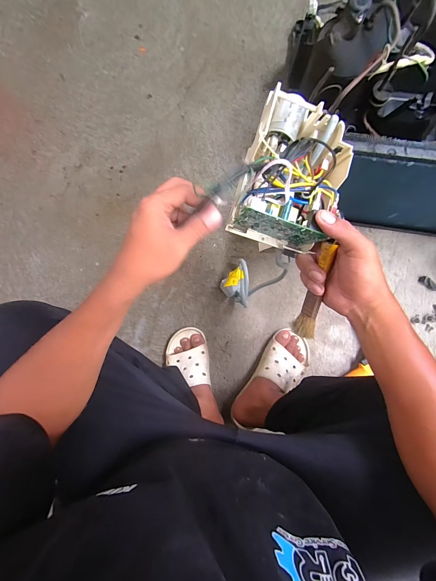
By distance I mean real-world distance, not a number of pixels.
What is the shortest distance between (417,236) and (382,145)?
0.393 metres

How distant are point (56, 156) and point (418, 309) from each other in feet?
3.433

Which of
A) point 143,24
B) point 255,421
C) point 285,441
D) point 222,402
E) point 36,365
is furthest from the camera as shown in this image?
point 143,24

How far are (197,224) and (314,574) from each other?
32.9 centimetres

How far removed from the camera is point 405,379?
0.956 ft

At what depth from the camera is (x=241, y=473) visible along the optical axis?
295 millimetres

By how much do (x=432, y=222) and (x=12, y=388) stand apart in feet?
2.731

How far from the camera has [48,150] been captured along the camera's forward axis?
73.4 centimetres

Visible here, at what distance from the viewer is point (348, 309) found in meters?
0.322

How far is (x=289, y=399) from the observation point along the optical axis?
524 millimetres

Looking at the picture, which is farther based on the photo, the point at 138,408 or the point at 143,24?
the point at 143,24

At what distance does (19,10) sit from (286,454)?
1.340 meters

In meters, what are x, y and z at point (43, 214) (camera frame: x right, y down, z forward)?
(-0.479, -0.208, 0.720)

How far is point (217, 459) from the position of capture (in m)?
0.313

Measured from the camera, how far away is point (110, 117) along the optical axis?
0.733 metres

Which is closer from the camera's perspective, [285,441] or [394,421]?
[394,421]

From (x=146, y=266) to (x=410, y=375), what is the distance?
0.311 meters

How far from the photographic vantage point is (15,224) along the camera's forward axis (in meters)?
0.724

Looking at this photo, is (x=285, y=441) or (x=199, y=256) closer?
(x=285, y=441)

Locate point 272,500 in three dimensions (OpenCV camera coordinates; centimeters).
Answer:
(5.7, 21.8, 27.3)

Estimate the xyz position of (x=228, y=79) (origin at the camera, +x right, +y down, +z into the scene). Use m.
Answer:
(0.030, -0.578, 0.720)

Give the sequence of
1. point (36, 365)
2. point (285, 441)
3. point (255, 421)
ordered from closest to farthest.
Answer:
point (36, 365) → point (285, 441) → point (255, 421)

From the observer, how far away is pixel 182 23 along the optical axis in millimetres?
752
